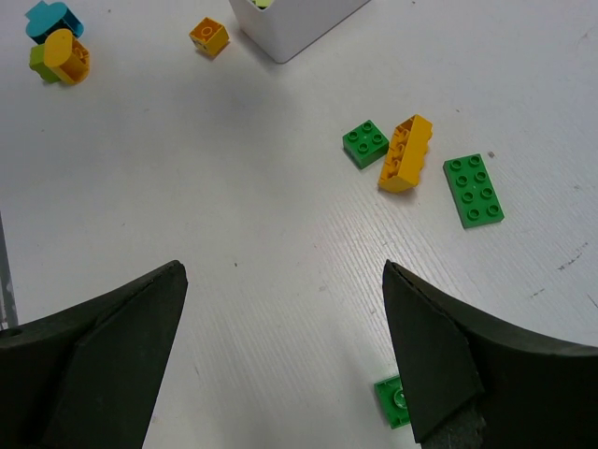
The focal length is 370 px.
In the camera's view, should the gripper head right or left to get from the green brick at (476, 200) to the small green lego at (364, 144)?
left

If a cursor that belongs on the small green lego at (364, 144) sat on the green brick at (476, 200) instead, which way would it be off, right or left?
right

